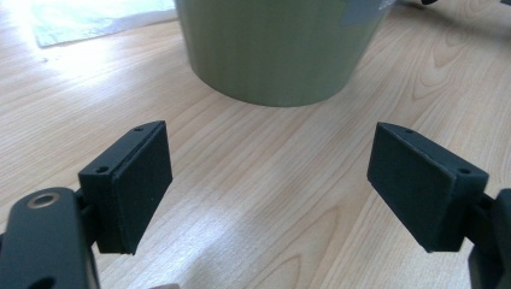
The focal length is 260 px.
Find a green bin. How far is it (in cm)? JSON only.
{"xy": [275, 49], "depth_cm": 16.9}
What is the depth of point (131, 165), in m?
0.075
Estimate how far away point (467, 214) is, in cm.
7.1
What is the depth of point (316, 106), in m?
0.218
